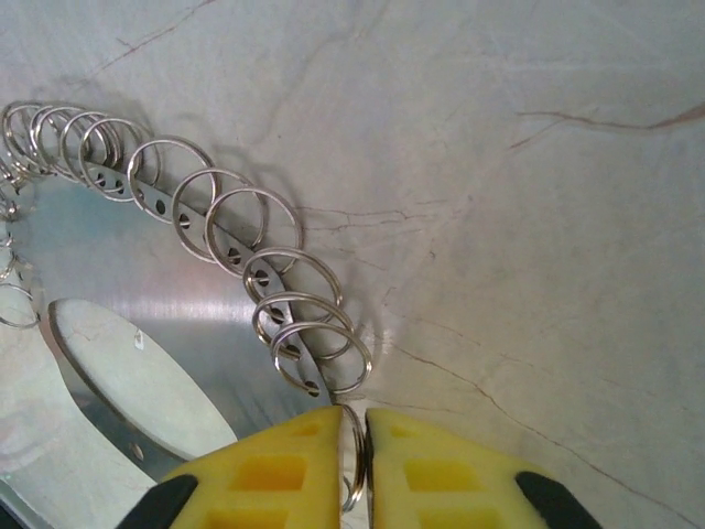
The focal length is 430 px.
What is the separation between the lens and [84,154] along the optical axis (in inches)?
5.25

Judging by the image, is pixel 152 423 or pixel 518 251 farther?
pixel 152 423

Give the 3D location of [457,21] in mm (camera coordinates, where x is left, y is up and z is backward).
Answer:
(-18, 40, -70)

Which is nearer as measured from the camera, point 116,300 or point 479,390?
point 479,390

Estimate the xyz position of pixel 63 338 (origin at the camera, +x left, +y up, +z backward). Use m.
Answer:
(0.123, -0.032, -0.186)

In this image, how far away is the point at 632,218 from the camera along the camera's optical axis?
0.209 ft

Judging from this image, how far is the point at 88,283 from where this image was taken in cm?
15.8

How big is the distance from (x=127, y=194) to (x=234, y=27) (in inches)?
2.35

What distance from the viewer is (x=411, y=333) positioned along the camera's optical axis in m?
0.090

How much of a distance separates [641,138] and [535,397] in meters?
0.046

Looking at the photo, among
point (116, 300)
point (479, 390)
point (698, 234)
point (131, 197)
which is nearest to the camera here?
point (698, 234)

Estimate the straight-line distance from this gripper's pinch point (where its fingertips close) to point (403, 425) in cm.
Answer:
1.7

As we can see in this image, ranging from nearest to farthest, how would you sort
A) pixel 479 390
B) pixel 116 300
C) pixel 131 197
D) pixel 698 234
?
1. pixel 698 234
2. pixel 479 390
3. pixel 131 197
4. pixel 116 300

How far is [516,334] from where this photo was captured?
0.078 m

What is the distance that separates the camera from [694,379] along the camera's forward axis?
0.212 ft

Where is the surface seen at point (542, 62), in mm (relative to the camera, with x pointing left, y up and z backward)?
(-30, 31, -65)

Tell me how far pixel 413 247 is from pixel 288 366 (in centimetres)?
4.7

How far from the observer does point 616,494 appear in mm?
75

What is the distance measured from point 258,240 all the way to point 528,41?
70mm

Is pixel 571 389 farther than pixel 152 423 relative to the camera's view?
No

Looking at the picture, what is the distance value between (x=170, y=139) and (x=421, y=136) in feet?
0.231

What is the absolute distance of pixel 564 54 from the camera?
6.3cm

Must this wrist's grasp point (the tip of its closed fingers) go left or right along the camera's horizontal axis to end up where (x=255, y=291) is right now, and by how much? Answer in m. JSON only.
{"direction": "left", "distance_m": 0.024}

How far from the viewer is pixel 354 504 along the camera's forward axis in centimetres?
11.0

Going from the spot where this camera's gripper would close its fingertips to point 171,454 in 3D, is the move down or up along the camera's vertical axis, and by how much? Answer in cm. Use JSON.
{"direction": "down", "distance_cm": 3.4}

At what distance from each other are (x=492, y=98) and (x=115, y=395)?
0.174 metres

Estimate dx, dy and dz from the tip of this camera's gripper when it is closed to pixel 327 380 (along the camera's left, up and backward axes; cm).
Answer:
(0.6, 0.7, -1.3)
